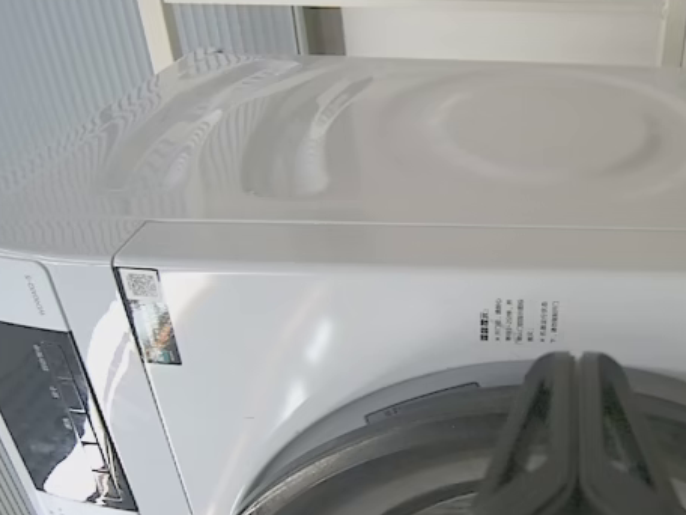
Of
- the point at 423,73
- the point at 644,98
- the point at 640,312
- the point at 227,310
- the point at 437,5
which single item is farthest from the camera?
the point at 437,5

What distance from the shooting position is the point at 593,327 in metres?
0.387

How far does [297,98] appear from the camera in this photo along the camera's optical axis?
61.9 centimetres

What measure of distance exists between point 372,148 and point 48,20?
0.886 metres

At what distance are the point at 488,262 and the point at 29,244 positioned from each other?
0.825 ft

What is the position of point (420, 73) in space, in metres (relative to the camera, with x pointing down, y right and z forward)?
(-0.164, 0.068, 0.659)

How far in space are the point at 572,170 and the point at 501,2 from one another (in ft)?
2.243

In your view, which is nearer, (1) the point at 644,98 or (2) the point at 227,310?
(2) the point at 227,310

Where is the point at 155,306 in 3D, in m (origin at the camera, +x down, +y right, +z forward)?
(0.027, -0.097, 0.446)

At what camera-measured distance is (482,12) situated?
1106 mm

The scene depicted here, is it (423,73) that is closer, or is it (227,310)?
(227,310)

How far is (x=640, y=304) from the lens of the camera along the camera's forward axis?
1.227ft

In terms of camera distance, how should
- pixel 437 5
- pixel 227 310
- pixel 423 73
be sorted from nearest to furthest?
1. pixel 227 310
2. pixel 423 73
3. pixel 437 5

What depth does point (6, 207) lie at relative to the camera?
502 mm

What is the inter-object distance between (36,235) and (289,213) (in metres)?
0.136

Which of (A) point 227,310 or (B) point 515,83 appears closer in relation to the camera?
(A) point 227,310

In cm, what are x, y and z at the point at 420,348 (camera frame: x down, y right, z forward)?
(5.1, 4.4, 42.1)

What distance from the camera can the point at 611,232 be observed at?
40.1cm

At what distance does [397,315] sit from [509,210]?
0.092 meters

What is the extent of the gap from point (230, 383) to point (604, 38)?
0.869 metres

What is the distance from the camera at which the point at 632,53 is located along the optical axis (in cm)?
107.6

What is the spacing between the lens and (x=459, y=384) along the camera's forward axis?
0.414 m

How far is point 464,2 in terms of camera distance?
1083 millimetres
